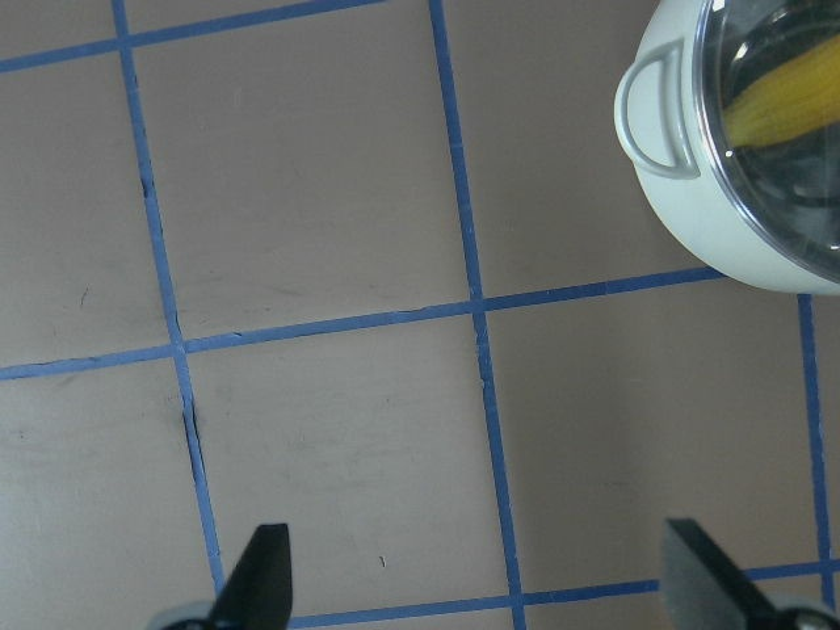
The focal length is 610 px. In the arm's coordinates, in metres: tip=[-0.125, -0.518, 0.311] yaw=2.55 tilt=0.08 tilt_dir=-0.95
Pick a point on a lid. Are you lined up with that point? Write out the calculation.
Lid: at (765, 53)
Where the gripper would land: (469, 360)
Error right in the picture ≈ 0.187 m
Error up in the picture ≈ 0.204 m
Picture right, in the arm's axes = (cos(yaw), sin(yaw)) = (cos(2.55), sin(2.55)) = (-0.830, 0.558)
Picture up, in the arm's axes = (-sin(yaw), cos(yaw)) = (-0.558, -0.830)
Move = error right * picture right + error up * picture up = 0.187 * (-0.830, 0.558) + 0.204 * (-0.558, -0.830) = (-0.269, -0.065) m
New position = tip + move = (-0.125, -0.518) + (-0.269, -0.065) = (-0.394, -0.583) m
Length of the move = sqrt((-0.269)^2 + (-0.065)^2) = 0.277 m
Lined up (within 0.02 m)? 0.277 >= 0.02, so no
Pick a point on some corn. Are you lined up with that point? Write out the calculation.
Corn: at (794, 99)
Where the gripper would land: (469, 360)
Error right in the picture ≈ 0.191 m
Error up in the picture ≈ 0.167 m
Picture right, in the arm's axes = (cos(yaw), sin(yaw)) = (cos(2.55), sin(2.55)) = (-0.830, 0.558)
Picture up, in the arm's axes = (-sin(yaw), cos(yaw)) = (-0.558, -0.830)
Move = error right * picture right + error up * picture up = 0.191 * (-0.830, 0.558) + 0.167 * (-0.558, -0.830) = (-0.252, -0.032) m
New position = tip + move = (-0.125, -0.518) + (-0.252, -0.032) = (-0.377, -0.550) m
Length of the move = sqrt((-0.252)^2 + (-0.032)^2) = 0.254 m
Lined up (within 0.02 m)? 0.254 >= 0.02, so no
